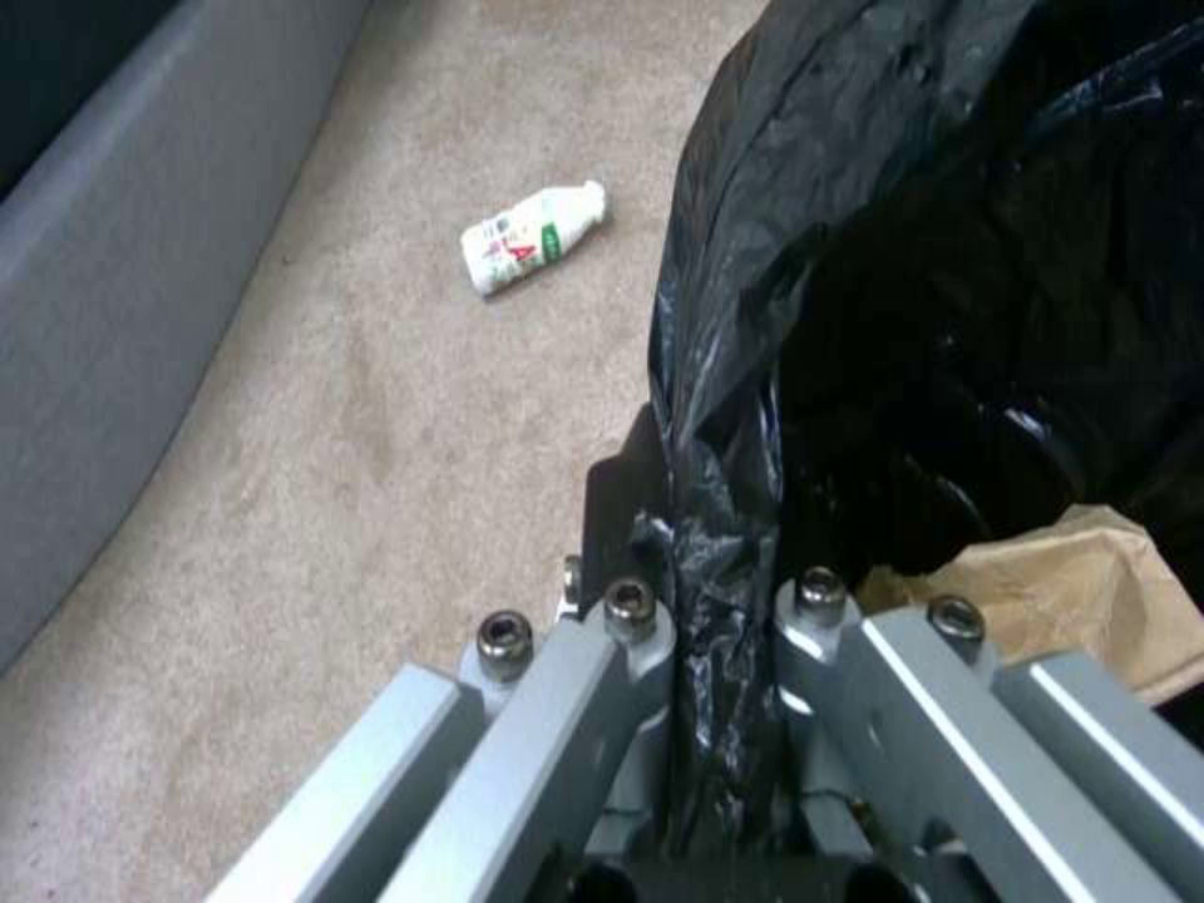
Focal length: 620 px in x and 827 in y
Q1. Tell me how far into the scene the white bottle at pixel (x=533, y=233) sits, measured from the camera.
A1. 59.1cm

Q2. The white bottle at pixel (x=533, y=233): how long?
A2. 14.5cm

